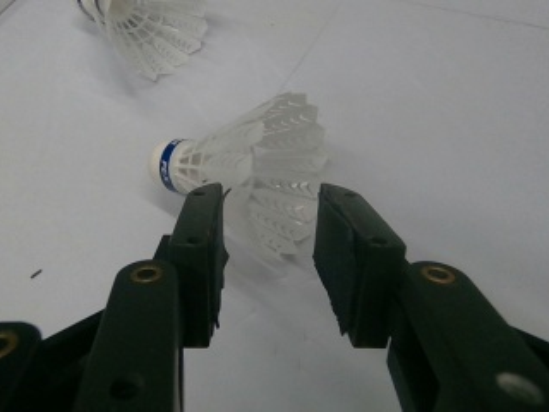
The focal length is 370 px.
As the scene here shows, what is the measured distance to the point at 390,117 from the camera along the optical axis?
0.628 ft

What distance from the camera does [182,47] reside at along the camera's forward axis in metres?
0.23

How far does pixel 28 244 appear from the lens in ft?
0.59

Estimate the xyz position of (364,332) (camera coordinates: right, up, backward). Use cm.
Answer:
(1.9, -2.7, -8.1)

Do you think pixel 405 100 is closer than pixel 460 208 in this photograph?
No

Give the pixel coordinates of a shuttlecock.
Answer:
[256,162]

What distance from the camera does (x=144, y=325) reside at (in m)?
0.06

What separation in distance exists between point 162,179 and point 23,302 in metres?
0.09

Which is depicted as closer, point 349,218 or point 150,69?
point 349,218

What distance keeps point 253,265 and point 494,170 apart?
11.5 centimetres

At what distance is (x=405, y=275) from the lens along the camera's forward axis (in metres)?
0.08

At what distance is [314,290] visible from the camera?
6.17 inches

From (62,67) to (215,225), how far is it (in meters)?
0.22

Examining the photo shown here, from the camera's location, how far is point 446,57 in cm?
20.5

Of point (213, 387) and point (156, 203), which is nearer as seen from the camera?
point (213, 387)

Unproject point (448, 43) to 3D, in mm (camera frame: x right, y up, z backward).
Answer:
(93, 87, -209)

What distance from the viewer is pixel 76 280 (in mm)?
168
